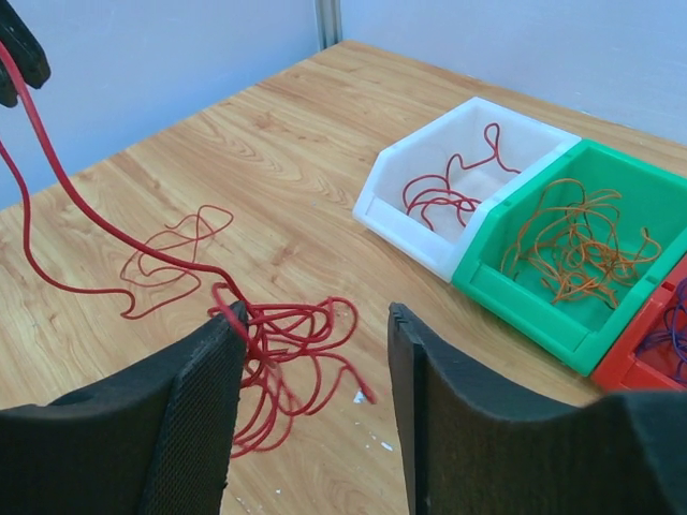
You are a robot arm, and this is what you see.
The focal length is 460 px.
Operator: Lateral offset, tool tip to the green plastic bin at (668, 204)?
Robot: Right: 27.7 centimetres
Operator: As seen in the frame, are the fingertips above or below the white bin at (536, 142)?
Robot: Below
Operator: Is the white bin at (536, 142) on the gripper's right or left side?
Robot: Right
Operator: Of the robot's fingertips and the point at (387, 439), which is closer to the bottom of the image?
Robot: The point at (387, 439)
